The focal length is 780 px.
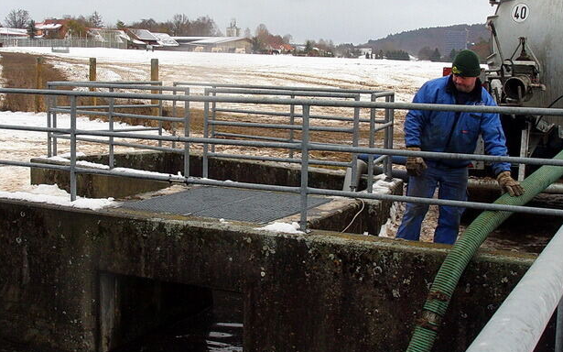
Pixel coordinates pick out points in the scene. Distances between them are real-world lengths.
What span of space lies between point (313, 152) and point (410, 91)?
59.4ft

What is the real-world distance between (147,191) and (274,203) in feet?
7.98

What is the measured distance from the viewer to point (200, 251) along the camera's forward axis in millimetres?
5895

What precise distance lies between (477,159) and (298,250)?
145 cm

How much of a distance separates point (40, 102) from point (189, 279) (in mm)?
15772

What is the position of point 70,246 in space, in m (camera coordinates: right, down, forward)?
(-1.73, 0.58, 6.54)

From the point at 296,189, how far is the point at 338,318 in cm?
96

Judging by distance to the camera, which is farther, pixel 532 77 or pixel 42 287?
pixel 532 77

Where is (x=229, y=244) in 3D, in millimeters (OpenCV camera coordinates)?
(-381, 501, 5768)

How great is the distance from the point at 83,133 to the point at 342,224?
234 cm

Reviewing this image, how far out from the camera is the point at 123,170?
23.2 ft

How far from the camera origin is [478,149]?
7834mm

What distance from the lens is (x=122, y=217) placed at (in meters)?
6.24

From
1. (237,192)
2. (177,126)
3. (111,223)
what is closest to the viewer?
(111,223)

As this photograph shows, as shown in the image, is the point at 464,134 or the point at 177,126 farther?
the point at 177,126

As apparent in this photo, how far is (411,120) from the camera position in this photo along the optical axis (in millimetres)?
5904

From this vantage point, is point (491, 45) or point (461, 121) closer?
point (461, 121)

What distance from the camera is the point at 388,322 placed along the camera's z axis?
524 centimetres

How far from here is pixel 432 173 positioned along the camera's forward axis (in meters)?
6.15

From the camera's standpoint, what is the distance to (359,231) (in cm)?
735

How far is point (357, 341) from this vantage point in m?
5.35

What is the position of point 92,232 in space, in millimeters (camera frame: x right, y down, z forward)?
(-1516, 456, 6402)

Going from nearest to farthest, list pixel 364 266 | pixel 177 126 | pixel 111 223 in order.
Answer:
pixel 364 266 → pixel 111 223 → pixel 177 126
